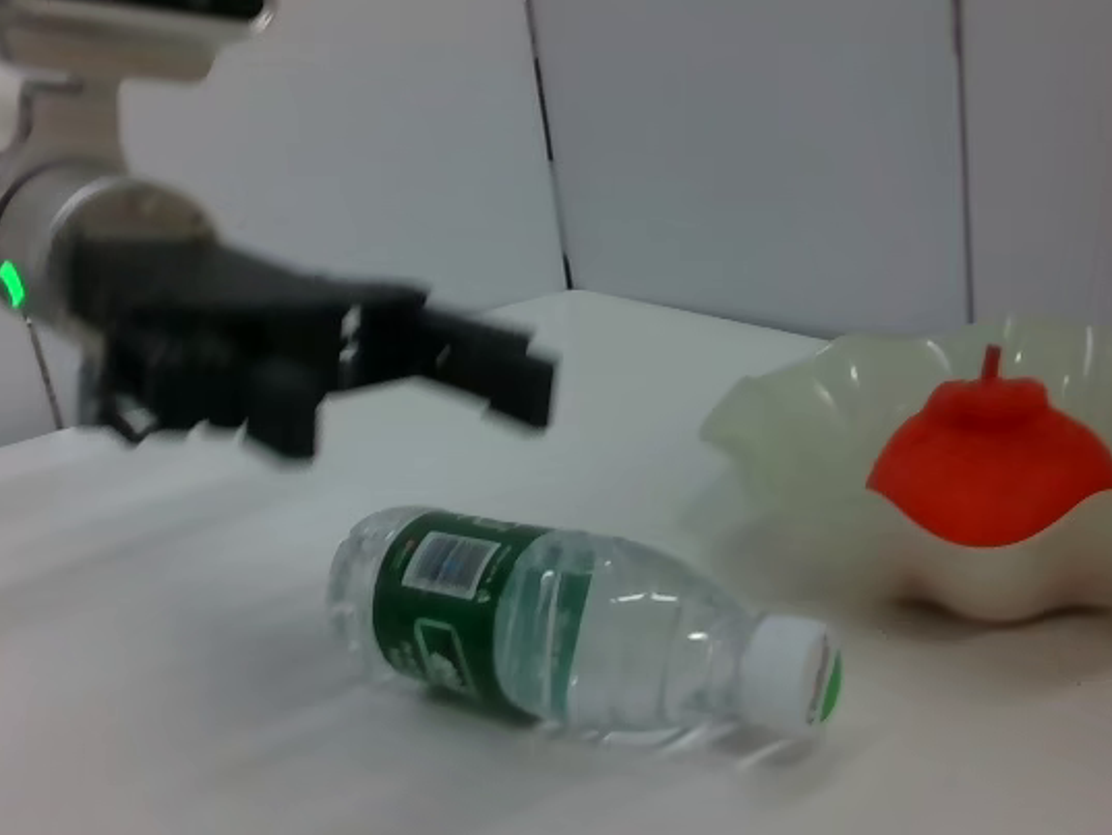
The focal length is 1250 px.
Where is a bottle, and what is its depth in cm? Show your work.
Position in the image: (566, 626)
Endpoints: (568, 731), (601, 535)
Span in pixels = √((601 - 568)² + (731 - 535)²) = 199 px
Real span ≈ 6.2 cm
Distance from the camera = focal length · real span / span in pixels = 1250 · 6.2 / 199 = 38.9 cm
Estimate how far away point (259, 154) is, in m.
0.925
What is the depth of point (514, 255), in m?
1.033
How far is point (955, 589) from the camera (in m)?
0.404
